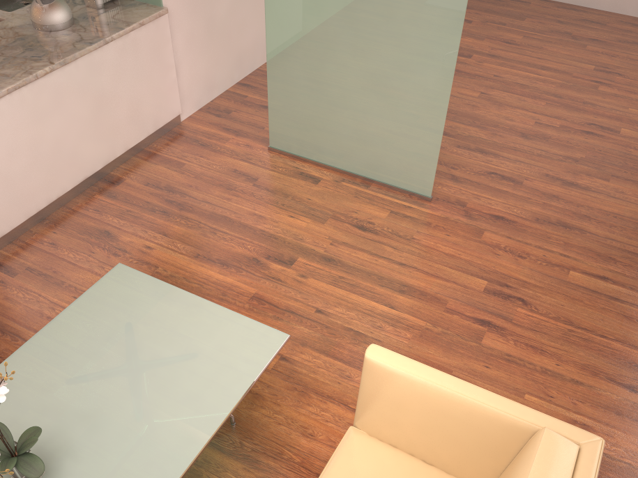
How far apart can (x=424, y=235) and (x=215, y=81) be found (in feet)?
7.93

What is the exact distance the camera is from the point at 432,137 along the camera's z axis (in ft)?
13.3

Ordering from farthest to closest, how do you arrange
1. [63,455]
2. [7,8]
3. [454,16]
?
[7,8]
[454,16]
[63,455]

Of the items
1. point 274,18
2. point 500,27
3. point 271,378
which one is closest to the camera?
point 271,378

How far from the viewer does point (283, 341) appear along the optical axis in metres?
2.57

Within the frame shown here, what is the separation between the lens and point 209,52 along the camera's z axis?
5.15 metres

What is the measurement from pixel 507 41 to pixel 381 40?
10.4ft

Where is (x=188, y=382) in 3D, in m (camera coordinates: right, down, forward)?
(-0.52, 0.57, 2.39)

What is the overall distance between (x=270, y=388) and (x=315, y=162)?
207cm

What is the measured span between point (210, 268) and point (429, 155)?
162cm

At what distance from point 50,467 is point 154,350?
0.60 metres

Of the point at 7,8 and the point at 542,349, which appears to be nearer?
the point at 542,349

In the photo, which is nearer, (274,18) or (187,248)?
(187,248)

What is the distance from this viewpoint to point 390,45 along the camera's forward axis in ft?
12.7

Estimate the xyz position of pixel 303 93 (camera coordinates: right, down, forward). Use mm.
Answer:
(-105, -997, 4363)

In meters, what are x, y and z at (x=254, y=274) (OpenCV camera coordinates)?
(-0.39, 0.22, 3.71)

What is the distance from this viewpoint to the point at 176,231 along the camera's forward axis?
13.1 feet

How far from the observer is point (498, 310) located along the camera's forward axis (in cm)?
353

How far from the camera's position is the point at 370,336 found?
3.35 meters

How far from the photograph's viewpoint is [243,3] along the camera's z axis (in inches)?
211

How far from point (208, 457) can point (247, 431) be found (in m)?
0.22

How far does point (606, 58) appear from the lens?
626 cm

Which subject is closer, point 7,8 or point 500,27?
point 7,8
